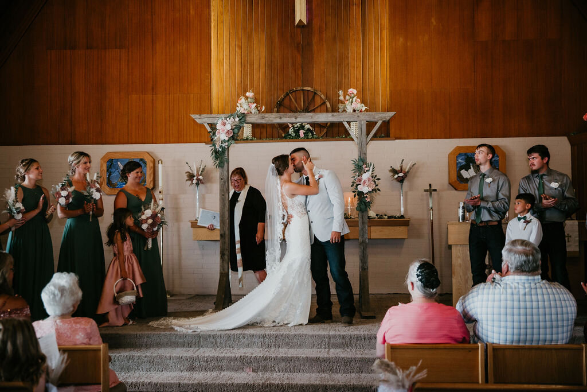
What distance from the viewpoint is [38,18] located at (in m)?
7.82

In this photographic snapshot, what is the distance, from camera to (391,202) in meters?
7.55

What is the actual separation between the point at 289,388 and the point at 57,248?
5.39 m

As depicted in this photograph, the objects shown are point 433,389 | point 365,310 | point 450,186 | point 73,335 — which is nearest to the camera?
point 433,389

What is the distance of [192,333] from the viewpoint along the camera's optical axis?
4.57 meters

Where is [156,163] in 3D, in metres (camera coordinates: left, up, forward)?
(2.08, 0.50, 7.73)

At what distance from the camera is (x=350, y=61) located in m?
7.80

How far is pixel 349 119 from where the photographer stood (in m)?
5.36

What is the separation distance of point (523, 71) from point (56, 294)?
696cm

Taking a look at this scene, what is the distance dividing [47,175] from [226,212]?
3.85 meters

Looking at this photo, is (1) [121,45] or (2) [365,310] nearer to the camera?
(2) [365,310]

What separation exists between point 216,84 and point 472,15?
3.95 metres

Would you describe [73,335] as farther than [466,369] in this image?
Yes

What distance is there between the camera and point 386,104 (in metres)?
7.67

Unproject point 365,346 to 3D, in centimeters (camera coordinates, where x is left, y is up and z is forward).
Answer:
(-63, -132, 447)

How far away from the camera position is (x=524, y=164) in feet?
24.3

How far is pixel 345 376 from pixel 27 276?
10.3ft

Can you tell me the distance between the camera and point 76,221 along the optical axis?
4.98 metres

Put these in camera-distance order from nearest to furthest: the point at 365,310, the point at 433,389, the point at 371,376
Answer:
the point at 433,389, the point at 371,376, the point at 365,310

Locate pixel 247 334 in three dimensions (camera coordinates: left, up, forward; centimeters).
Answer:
(41, -122, 452)

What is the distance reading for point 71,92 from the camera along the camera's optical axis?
307 inches

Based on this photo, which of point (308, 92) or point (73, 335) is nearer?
point (73, 335)

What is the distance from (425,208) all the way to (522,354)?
17.4 ft
